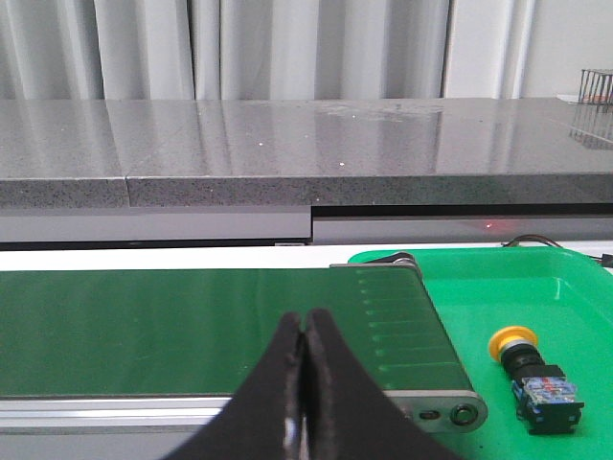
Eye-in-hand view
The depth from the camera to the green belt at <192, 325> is 33.9 cm.
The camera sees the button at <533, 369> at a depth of 34.6 cm.
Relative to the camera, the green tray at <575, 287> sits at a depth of 49.8 cm.
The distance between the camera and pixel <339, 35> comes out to 114.4 cm.
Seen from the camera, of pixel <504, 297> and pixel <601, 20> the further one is pixel <601, 20>.
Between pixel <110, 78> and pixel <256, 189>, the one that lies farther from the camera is pixel <110, 78>.
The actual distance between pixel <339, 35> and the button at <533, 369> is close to 97.3 cm.
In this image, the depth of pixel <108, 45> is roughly 110.2 cm.
